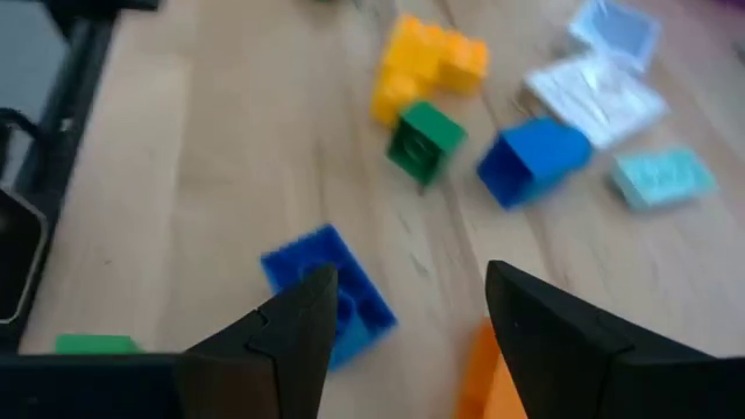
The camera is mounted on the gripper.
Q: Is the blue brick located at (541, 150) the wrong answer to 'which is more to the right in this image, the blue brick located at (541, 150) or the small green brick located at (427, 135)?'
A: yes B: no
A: B
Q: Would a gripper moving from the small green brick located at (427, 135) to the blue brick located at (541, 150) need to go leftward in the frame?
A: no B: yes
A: A
